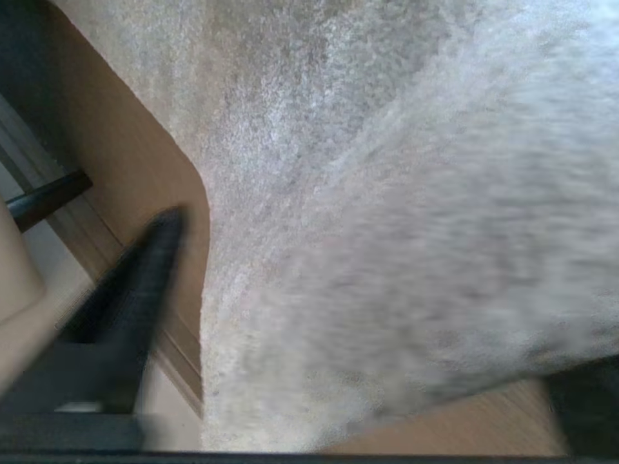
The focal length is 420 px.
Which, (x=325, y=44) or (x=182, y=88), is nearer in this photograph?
(x=325, y=44)

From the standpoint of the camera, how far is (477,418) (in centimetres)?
30.5

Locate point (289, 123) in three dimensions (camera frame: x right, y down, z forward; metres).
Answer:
(-0.011, -0.059, 0.228)

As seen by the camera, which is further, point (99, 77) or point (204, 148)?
point (99, 77)

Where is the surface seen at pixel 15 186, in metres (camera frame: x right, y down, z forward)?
(-0.508, -0.078, 0.706)

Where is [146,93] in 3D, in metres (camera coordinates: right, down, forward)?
(-0.144, -0.123, 0.364)

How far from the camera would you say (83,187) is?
26.25 inches

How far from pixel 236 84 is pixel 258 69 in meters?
0.027

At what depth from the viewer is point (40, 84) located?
1.879ft

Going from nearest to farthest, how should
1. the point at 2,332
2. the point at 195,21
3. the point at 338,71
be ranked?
the point at 338,71 → the point at 195,21 → the point at 2,332

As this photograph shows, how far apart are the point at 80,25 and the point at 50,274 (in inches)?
16.92

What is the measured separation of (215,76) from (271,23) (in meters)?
0.073

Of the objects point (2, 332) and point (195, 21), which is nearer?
point (195, 21)

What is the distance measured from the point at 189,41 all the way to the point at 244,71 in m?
0.057

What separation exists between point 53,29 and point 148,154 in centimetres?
18.4

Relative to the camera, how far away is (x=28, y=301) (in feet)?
2.027

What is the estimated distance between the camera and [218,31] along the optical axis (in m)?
0.260

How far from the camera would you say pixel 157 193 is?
19.42 inches

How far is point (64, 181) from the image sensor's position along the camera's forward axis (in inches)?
25.53

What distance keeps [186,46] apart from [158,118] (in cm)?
10.1

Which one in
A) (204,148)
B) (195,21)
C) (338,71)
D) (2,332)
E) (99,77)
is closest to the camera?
(338,71)

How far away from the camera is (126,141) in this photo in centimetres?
47.5

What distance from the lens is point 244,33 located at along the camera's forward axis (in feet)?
0.805
